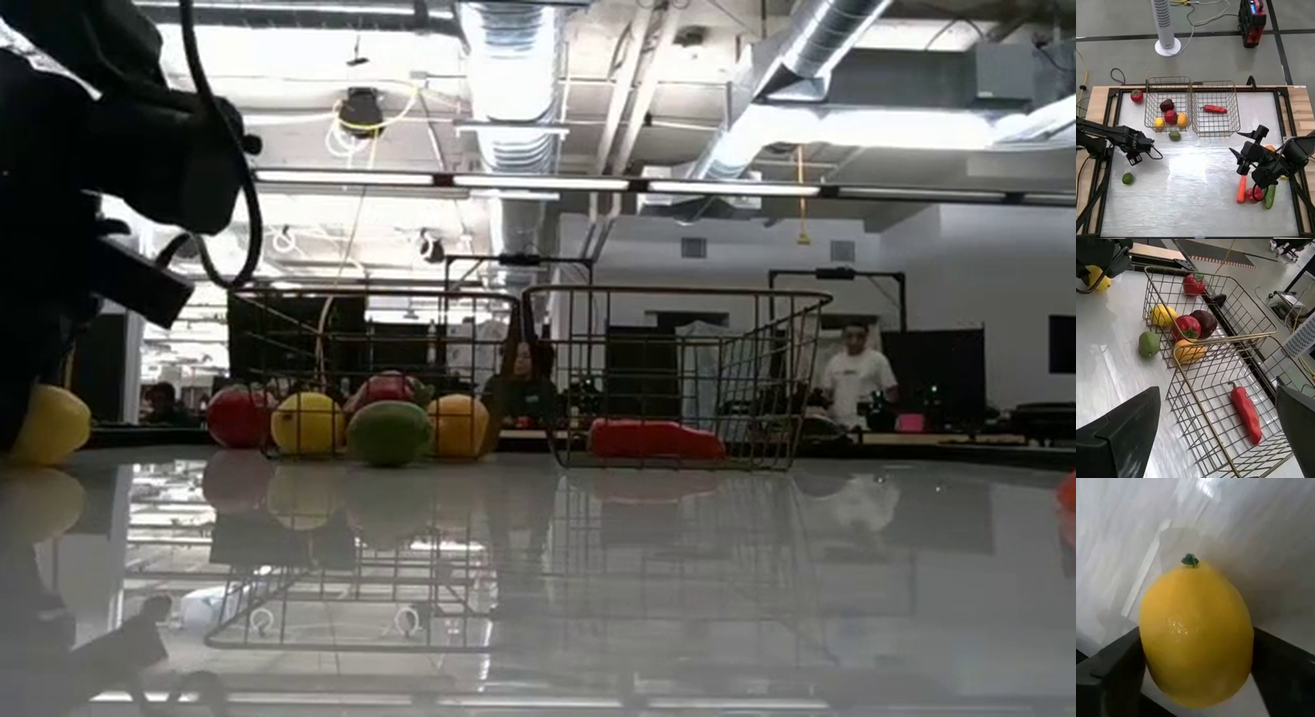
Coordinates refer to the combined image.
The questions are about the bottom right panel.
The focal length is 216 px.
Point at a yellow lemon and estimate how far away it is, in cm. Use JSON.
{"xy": [1195, 621], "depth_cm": 7.9}
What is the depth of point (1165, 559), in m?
0.119
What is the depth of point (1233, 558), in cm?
10.8
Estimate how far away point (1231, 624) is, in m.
0.082
